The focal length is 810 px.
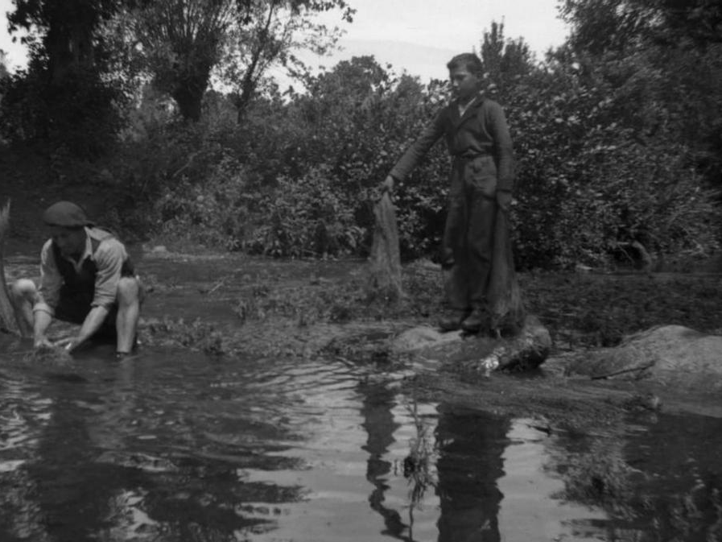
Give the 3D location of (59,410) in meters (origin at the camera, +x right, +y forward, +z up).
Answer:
(-2.03, 5.36, -0.94)

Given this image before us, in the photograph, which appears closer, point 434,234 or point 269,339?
point 269,339

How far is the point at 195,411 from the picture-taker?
5.46m

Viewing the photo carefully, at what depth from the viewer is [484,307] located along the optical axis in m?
8.00

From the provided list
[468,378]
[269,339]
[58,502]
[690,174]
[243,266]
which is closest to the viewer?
[58,502]

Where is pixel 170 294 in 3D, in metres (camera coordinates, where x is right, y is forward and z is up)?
(-2.93, 12.31, -0.36)

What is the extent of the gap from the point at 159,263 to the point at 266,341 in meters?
9.60

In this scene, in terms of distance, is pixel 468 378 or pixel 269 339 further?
pixel 269 339

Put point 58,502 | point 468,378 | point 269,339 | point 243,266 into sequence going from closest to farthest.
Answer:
point 58,502 → point 468,378 → point 269,339 → point 243,266

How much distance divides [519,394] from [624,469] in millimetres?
1764

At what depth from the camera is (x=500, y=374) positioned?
7.08 meters

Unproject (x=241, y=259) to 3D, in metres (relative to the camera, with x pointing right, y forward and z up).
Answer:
(-2.77, 18.57, 0.26)

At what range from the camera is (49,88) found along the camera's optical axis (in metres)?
23.9

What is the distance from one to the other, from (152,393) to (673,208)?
1723 cm

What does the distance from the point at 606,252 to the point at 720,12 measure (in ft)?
30.7

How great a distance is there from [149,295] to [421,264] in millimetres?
7249

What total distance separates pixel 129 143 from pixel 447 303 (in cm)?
1946

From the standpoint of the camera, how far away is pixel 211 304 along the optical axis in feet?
37.0

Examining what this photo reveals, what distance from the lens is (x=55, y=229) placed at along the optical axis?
6.31 meters

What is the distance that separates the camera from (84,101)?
24.2 meters

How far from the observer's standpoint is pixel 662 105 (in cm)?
2797

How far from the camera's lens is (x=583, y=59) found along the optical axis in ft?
79.2

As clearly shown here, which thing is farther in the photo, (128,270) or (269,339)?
(269,339)
